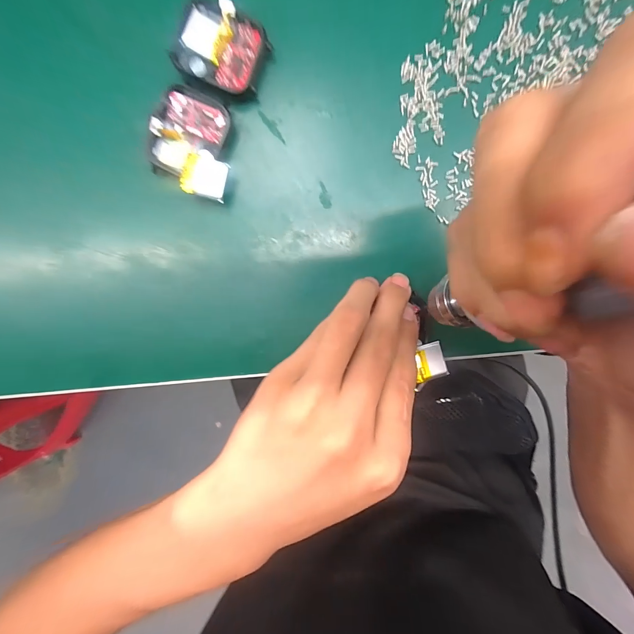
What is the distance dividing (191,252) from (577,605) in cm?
39.8

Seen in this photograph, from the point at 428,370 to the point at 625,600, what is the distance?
0.264 meters

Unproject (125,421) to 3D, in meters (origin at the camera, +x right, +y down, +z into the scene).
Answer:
(-0.593, 0.326, 0.974)

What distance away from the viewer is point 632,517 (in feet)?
0.613

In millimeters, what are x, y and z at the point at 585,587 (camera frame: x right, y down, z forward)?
(224, 226, 264)

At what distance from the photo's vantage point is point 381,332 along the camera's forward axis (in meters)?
0.150

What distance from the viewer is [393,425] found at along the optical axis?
13.4 cm

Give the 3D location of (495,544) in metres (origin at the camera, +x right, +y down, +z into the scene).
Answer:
(0.137, 0.175, 0.243)

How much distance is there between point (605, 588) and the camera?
10.06 inches

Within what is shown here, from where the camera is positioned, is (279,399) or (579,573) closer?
(279,399)

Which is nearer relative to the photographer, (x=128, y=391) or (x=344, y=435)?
(x=344, y=435)

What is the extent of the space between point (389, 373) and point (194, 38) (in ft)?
0.630

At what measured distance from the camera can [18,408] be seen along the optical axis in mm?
635

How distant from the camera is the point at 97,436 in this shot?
0.960m

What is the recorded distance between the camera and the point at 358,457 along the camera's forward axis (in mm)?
124

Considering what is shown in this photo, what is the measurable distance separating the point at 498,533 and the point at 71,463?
3.739 ft

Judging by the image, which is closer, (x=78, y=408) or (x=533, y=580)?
(x=533, y=580)

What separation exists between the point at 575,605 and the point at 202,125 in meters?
0.438

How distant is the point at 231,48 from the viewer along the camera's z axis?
6.38 inches

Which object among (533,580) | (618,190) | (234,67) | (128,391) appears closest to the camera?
(618,190)

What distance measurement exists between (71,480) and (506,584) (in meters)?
1.187

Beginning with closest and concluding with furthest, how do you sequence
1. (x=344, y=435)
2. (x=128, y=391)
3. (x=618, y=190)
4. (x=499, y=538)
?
(x=618, y=190) < (x=344, y=435) < (x=499, y=538) < (x=128, y=391)

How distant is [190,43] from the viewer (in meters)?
0.161
